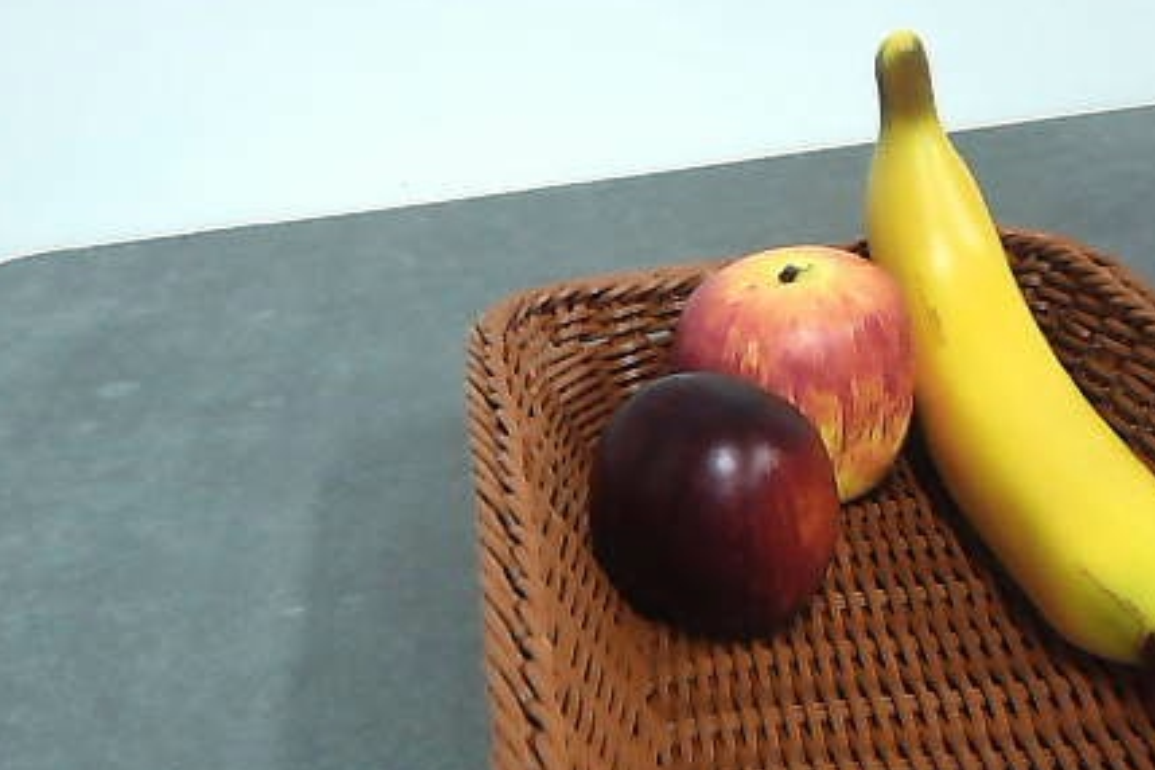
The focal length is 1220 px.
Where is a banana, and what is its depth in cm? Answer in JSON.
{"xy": [1080, 520], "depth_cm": 28.7}
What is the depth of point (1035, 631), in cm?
30.9
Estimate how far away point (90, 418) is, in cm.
50.2
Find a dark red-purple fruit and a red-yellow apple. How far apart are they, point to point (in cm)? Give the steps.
Dark red-purple fruit: pixel (714, 485), depth ≈ 29.4 cm
Red-yellow apple: pixel (798, 319), depth ≈ 33.1 cm
Offset in the image plane ≈ 5.5 cm
Depth offset = 33.1 − 29.4 = 3.7 cm
Total distance = √(offset in the image plane² + depth offset²) = √(5.5² + 3.7²) = 6.6 cm
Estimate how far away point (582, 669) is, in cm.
26.1
